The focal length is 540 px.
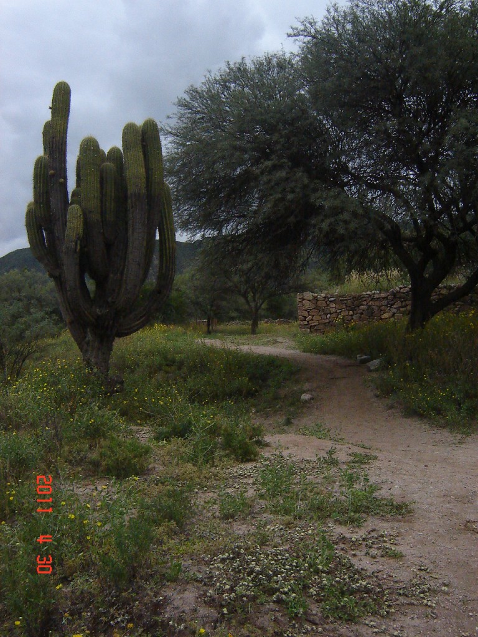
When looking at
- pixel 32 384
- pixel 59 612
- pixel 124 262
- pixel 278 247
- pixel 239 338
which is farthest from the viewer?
pixel 239 338

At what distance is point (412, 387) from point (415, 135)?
502cm

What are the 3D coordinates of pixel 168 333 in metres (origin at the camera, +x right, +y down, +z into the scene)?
(-2.37, 0.49, 18.30)

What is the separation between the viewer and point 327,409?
9.47 meters

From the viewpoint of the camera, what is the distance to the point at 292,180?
1055 centimetres

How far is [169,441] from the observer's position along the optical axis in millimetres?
6121

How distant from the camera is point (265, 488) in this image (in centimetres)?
448

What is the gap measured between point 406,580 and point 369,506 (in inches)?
37.5

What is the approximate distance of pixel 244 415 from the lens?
8.39 metres

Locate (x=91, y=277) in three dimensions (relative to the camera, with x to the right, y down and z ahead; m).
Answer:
(-2.69, -0.74, 9.84)

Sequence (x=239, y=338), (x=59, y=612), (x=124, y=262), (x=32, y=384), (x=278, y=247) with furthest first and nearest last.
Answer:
(x=239, y=338), (x=278, y=247), (x=124, y=262), (x=32, y=384), (x=59, y=612)

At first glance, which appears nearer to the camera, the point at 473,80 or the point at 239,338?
the point at 473,80

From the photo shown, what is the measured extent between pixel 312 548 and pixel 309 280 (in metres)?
27.1

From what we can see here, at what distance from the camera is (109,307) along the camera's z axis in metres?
9.59

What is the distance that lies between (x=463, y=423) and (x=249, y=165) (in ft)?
21.5

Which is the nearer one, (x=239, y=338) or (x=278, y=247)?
(x=278, y=247)

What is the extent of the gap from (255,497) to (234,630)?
1516mm

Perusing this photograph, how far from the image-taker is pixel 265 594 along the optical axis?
3.09 m

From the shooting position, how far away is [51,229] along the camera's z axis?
952cm

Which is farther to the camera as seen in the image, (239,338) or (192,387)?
(239,338)

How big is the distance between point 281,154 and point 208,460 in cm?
753

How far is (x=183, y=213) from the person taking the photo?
1280 centimetres

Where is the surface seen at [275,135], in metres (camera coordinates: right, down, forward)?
(0.73, -3.65, 10.80)
